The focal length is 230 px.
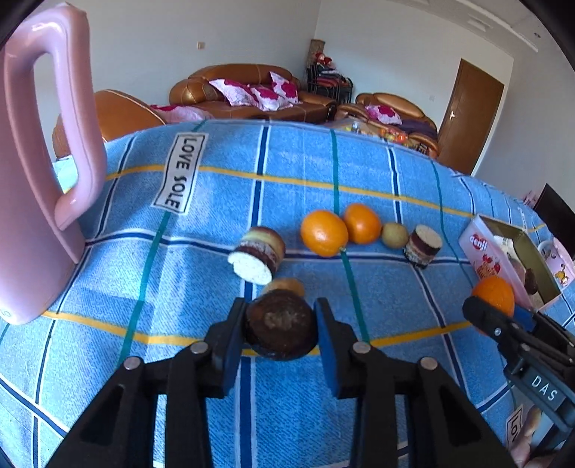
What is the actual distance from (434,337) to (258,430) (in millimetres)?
142

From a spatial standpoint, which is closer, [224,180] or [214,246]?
[214,246]

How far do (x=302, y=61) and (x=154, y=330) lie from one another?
4.290 metres

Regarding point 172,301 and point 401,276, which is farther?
point 401,276

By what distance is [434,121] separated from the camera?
2990 mm

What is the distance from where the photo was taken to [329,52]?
313.6cm

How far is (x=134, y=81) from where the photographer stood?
1335 mm

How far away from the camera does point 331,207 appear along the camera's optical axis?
8.77 inches

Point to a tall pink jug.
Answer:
[37, 170]

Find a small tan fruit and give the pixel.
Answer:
(283, 286)

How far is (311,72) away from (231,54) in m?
1.584

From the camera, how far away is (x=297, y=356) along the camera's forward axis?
0.095 m

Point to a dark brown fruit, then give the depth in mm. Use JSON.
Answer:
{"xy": [282, 324], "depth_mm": 96}

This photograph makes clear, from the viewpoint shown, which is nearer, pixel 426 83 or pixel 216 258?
pixel 216 258

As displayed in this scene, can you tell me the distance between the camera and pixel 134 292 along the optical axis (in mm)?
129

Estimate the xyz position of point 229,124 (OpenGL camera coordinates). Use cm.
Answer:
(-6.4, 12.3, -23.1)

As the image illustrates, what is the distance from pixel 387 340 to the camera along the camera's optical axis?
0.136 metres

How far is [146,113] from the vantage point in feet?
2.224

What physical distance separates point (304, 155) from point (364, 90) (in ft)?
13.553

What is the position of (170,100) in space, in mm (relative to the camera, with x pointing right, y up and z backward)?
(-1122, 1330, -1750)
